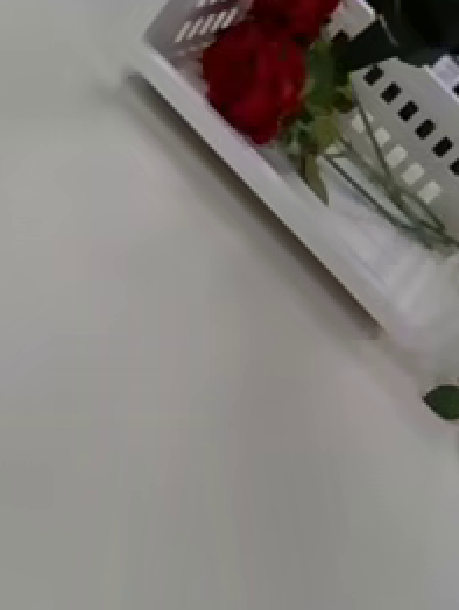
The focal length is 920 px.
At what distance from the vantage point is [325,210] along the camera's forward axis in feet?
2.721

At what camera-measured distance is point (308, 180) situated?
0.839 m

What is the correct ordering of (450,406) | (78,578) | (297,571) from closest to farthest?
(78,578) < (297,571) < (450,406)

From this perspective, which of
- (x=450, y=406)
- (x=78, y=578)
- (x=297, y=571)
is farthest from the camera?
(x=450, y=406)

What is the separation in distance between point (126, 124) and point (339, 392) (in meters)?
0.268

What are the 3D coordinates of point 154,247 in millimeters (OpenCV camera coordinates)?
(-54, -41, 651)

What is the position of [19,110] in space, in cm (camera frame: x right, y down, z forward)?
(-15.1, -14.0, 64.8)

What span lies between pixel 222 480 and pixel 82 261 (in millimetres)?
167

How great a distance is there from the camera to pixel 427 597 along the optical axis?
611 mm

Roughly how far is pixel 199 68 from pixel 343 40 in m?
0.137

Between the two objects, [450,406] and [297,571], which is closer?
[297,571]

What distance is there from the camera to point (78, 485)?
1.580 ft

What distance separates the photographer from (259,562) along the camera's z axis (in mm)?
531

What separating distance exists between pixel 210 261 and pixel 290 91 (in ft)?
0.662

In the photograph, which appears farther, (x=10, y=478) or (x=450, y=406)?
(x=450, y=406)

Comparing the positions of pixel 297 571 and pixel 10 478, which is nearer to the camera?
pixel 10 478

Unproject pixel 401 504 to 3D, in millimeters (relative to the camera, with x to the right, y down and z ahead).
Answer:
(120, 140, 654)

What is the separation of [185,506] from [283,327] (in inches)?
8.22

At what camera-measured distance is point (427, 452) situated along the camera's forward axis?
0.715 m

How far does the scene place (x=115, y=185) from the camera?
0.667m

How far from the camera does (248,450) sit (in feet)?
1.917

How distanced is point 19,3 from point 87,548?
1.548 ft

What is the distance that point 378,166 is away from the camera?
944 mm
